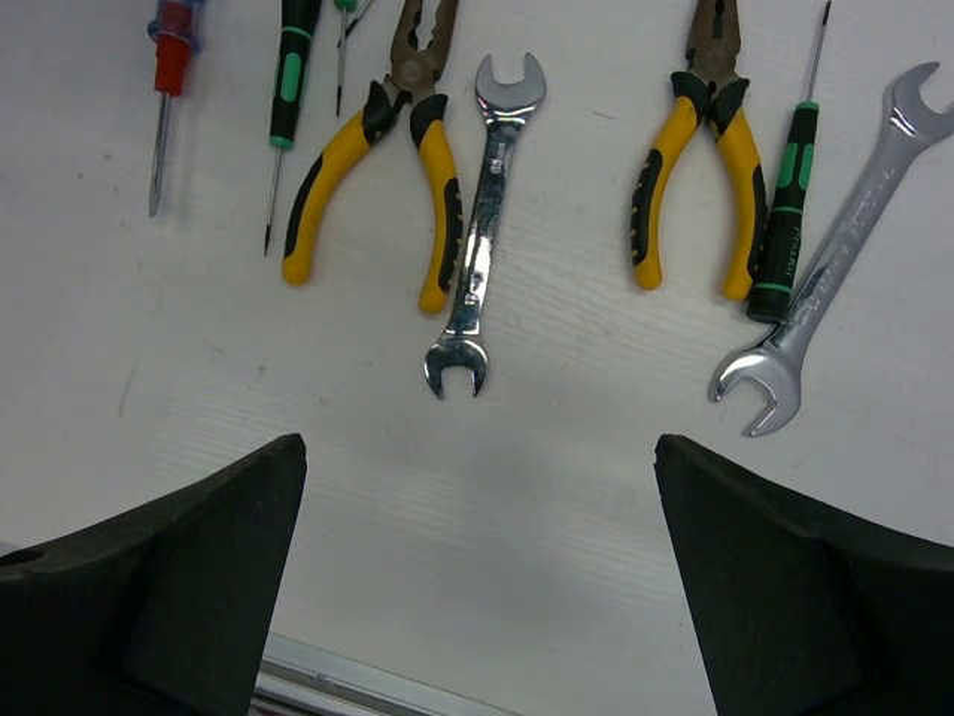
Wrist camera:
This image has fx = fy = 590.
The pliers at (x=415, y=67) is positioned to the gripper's left.
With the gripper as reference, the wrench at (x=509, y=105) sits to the right.
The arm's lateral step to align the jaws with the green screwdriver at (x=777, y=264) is 127mm right.
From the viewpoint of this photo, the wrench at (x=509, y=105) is 262mm away.
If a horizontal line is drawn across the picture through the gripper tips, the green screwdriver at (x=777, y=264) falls above it.
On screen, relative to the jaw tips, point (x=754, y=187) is higher.
